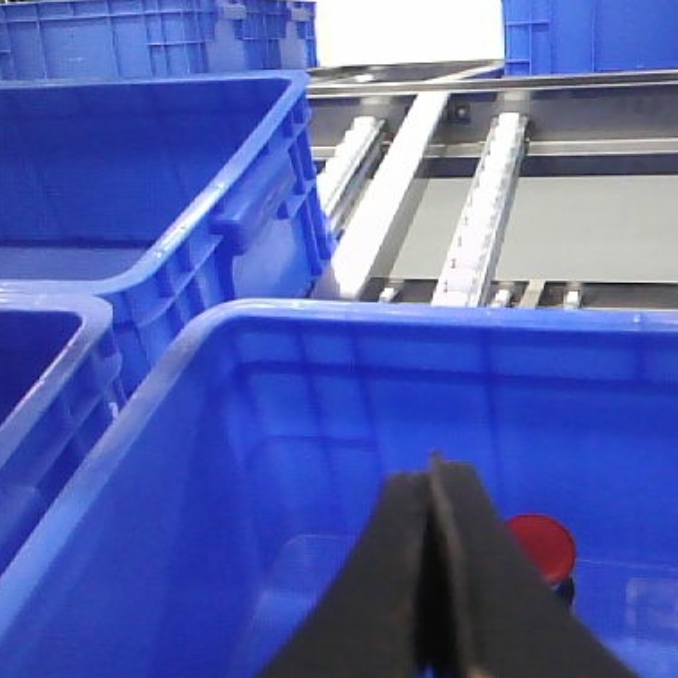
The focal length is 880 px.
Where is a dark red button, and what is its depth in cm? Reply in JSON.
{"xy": [548, 542], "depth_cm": 40.0}
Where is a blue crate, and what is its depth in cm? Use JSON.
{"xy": [154, 33], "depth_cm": 146.7}
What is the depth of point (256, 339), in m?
0.439
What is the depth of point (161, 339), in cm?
50.4
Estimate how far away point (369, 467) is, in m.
0.474
